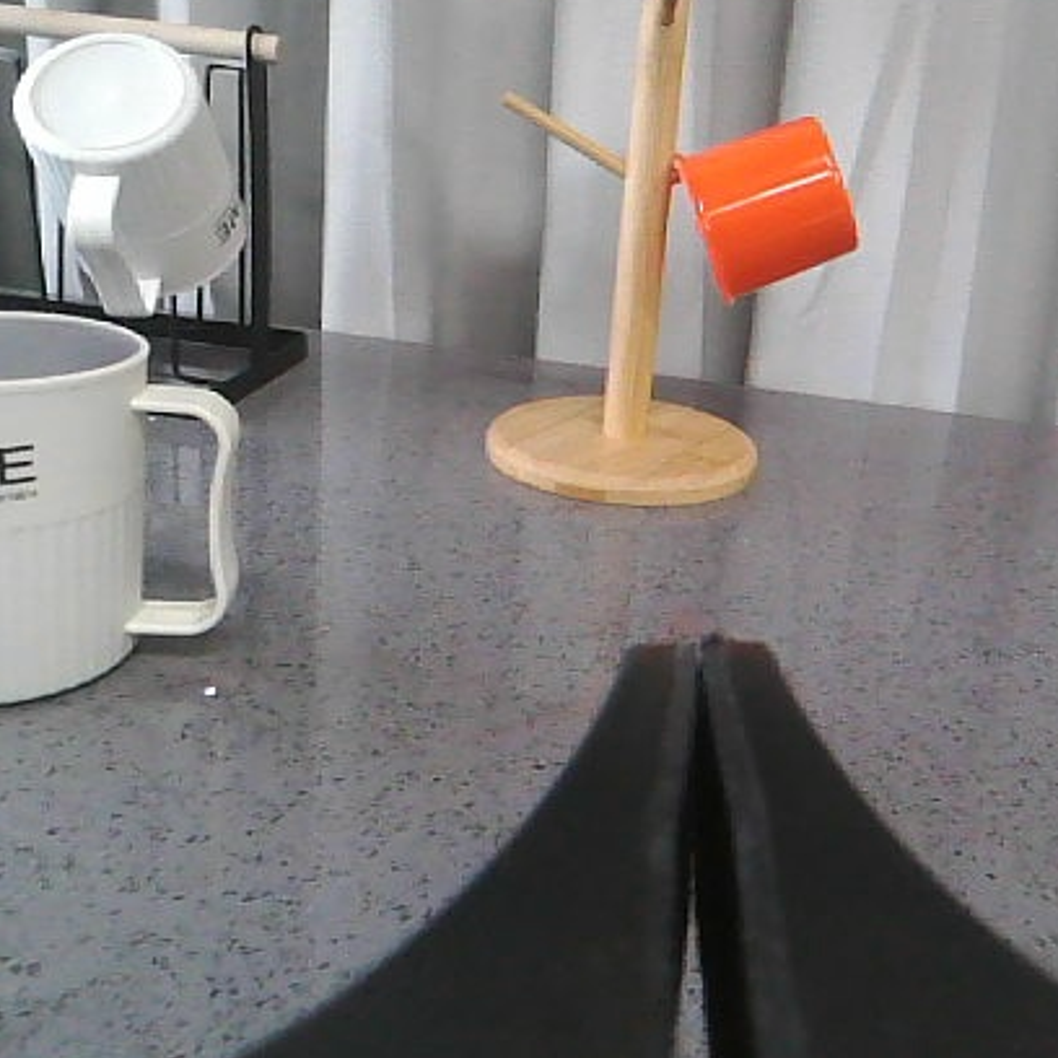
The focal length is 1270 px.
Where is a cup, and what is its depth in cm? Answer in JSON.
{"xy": [9, 413], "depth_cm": 33.4}
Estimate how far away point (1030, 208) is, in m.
0.732
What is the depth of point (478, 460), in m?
0.598
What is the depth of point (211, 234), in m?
0.606
